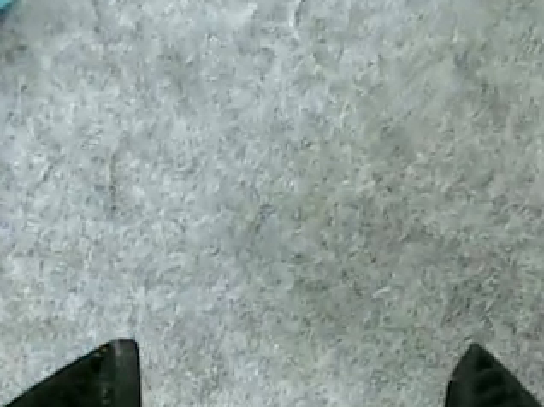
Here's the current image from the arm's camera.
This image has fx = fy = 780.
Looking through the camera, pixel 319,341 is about 21 centimeters away.
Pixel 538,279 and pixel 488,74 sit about 6 centimeters from each other.
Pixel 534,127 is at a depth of 22 centimeters.
